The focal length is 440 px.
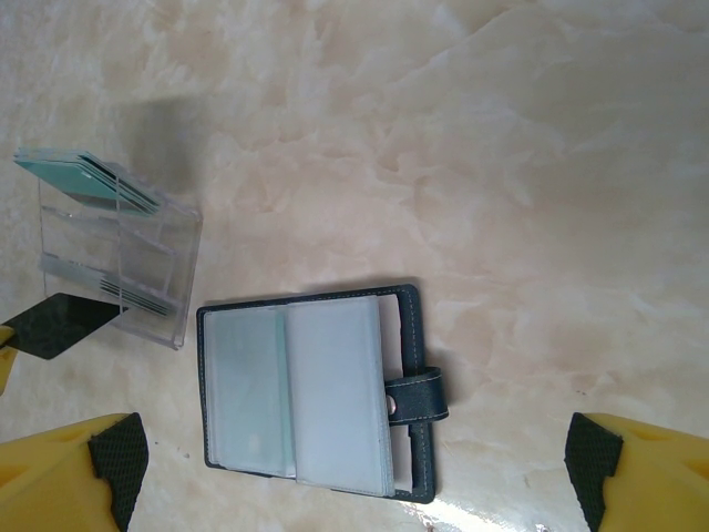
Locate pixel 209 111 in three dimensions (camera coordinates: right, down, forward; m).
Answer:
(-0.102, -0.113, 0.307)

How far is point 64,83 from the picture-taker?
420 mm

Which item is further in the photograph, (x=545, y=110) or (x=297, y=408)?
(x=297, y=408)

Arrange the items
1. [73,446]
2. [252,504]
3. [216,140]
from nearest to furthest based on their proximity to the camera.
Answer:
[73,446], [252,504], [216,140]

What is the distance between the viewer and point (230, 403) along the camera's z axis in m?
0.26

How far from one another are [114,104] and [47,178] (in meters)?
0.11

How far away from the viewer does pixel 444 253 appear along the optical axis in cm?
21.2

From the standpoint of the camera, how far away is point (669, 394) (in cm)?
16.3

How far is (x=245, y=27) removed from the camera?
0.29 meters

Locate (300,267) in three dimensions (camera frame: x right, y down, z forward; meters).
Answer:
(-0.032, -0.002, 0.257)

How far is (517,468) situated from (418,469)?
4.5 cm

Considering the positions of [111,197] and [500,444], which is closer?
[500,444]

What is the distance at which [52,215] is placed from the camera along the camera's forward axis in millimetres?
415

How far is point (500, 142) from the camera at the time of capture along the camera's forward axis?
20.2cm

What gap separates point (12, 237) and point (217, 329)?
0.34m

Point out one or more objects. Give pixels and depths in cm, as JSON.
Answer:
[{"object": "unfolded card holder", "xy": [321, 394], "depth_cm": 22.9}]

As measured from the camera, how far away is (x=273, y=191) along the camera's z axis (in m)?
0.27

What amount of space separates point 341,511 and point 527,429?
0.11 m
